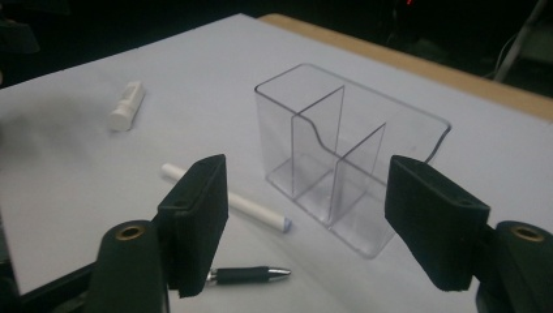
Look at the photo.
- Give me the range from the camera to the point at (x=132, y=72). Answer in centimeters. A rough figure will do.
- 47 cm.
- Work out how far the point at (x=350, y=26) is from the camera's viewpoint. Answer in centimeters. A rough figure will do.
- 146 cm.
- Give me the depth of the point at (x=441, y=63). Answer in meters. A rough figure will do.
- 1.84 m.
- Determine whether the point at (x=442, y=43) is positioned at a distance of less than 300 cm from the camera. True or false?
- True.
